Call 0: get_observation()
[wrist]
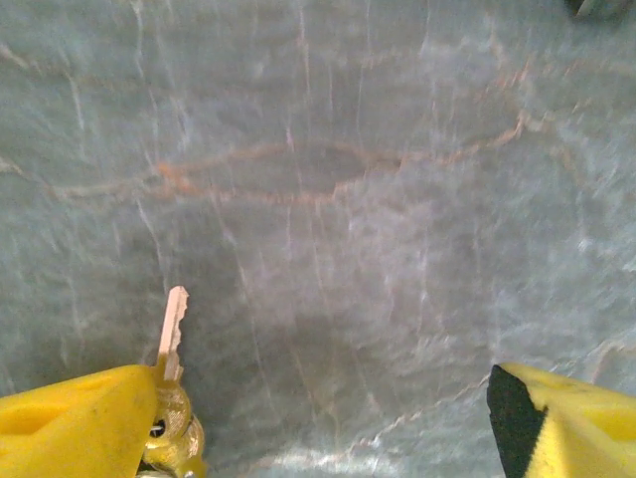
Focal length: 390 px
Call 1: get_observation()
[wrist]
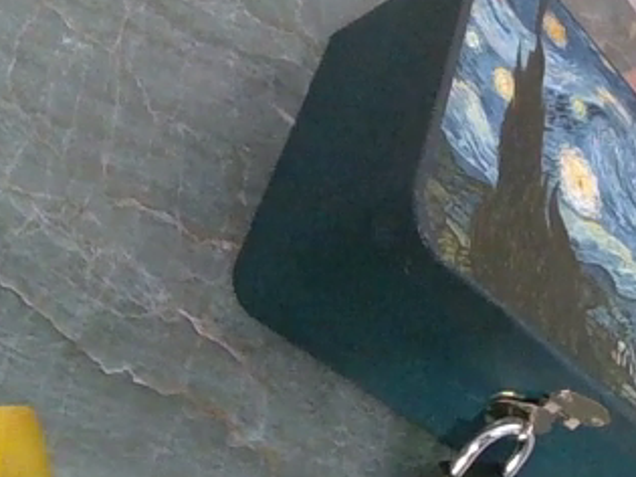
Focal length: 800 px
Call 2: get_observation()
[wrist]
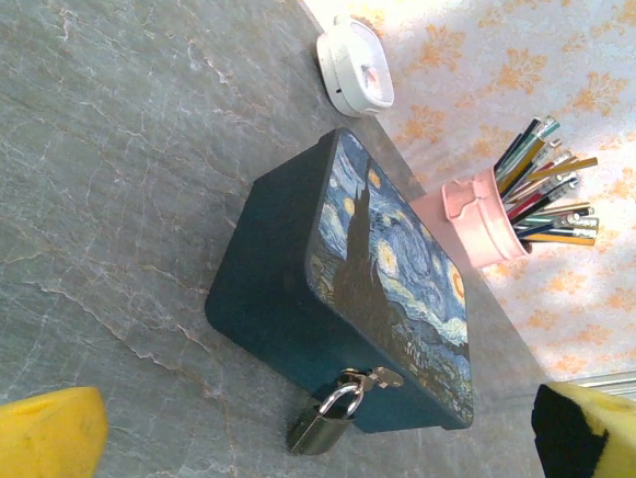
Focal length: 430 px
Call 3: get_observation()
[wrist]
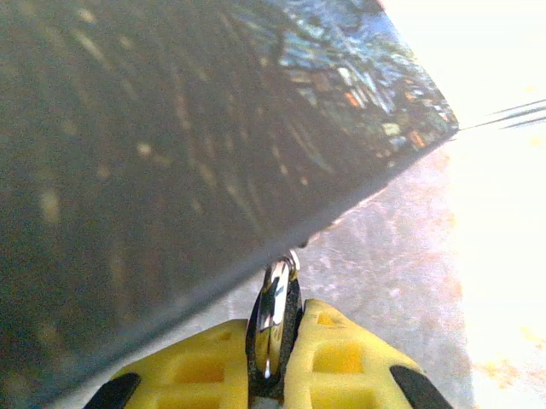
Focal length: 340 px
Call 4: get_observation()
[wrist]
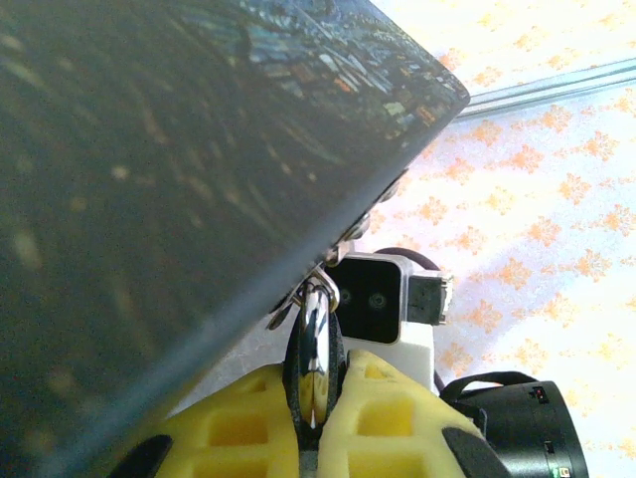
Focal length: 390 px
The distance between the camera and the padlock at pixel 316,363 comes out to 7.8 cm.
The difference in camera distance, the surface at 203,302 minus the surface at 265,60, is -2.9 cm.
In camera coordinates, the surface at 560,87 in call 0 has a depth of 14.9 cm.
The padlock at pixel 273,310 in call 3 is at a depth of 7.4 cm.
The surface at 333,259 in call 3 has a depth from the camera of 25.6 cm.
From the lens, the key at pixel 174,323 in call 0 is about 10.2 cm away.
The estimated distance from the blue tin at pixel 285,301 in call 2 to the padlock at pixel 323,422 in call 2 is 8.2 cm.
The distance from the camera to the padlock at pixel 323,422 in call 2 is 23.4 cm.
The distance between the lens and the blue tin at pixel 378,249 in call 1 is 19.1 cm.
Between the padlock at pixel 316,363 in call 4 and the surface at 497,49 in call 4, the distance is 73.4 cm.
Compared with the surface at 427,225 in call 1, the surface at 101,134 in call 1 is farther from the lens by 3.8 cm.
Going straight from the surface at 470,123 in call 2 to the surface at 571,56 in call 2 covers 12.5 cm.
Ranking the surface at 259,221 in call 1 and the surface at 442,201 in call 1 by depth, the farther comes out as the surface at 259,221 in call 1.
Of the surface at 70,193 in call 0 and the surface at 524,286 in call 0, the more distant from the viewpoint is the surface at 524,286 in call 0.
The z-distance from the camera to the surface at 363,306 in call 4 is 19.6 cm.
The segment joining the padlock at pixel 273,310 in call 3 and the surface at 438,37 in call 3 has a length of 60.2 cm.
